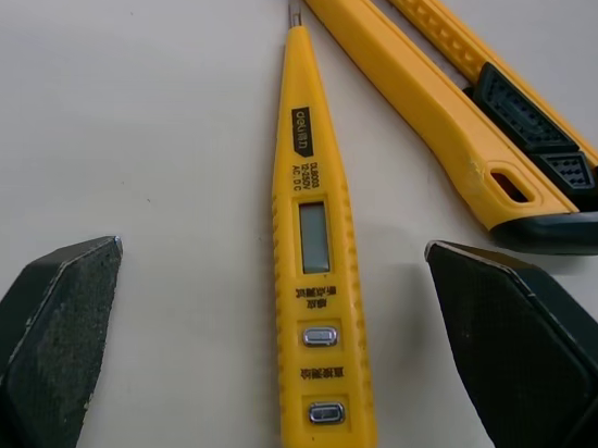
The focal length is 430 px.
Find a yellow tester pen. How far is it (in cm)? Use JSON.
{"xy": [326, 403], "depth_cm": 8.2}
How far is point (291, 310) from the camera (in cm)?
9.1
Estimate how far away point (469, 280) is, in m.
0.080
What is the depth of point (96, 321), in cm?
8.2
